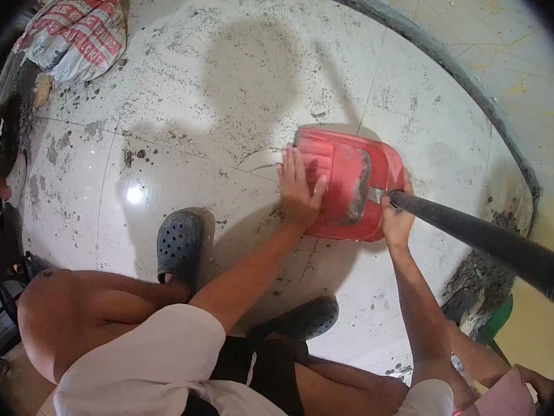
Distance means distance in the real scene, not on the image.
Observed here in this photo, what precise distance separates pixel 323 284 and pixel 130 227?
0.541 metres

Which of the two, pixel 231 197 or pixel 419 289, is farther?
pixel 231 197

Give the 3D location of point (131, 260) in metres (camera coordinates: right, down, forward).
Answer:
(-0.408, 0.142, 0.479)

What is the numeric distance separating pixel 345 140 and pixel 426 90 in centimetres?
35.5

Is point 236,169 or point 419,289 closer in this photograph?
point 419,289

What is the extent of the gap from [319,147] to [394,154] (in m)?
0.169

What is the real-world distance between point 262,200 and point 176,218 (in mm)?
198

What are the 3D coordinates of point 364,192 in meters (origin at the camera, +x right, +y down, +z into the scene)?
(0.213, -0.039, 0.490)

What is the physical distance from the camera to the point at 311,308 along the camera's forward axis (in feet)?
1.686

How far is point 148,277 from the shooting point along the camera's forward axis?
48.9 cm

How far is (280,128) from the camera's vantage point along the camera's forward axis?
1.499ft

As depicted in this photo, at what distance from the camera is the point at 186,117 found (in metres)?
0.433

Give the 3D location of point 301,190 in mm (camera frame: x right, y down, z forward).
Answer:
(49, -35, 424)

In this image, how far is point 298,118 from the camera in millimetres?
456

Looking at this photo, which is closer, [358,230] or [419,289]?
[419,289]

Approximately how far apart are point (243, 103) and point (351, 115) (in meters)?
0.258

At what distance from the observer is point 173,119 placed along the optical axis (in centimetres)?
43.1

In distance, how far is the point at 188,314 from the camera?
0.218 meters

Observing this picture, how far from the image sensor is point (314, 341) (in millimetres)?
574

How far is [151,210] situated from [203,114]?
0.263 meters

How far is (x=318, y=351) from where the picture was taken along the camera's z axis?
0.584 metres
